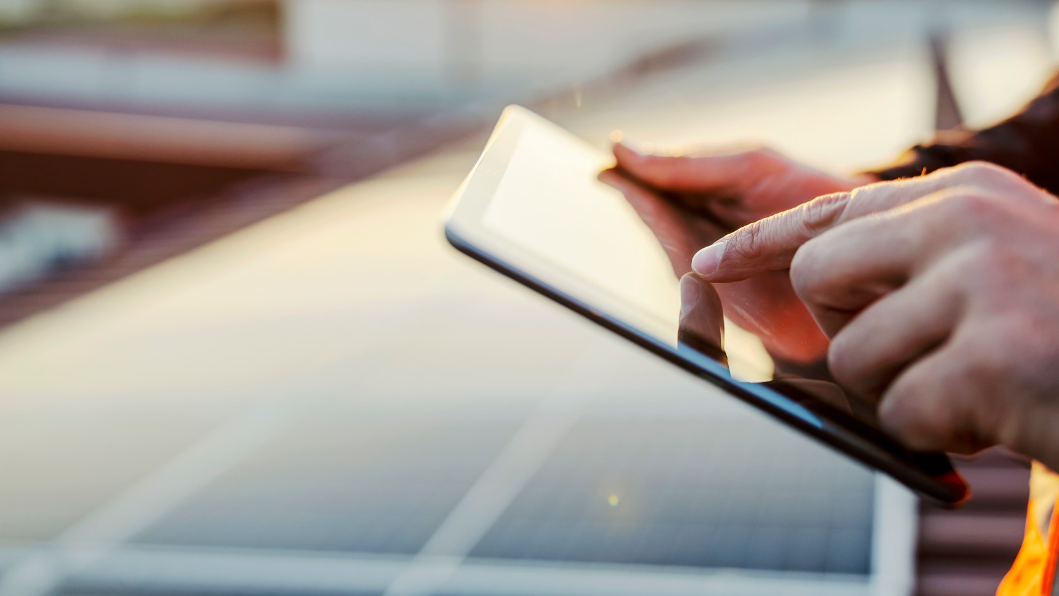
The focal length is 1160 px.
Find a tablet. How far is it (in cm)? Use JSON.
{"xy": [657, 291], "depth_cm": 44.9}
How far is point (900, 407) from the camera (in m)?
0.320
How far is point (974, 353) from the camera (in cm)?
30.9
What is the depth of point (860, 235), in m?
0.326
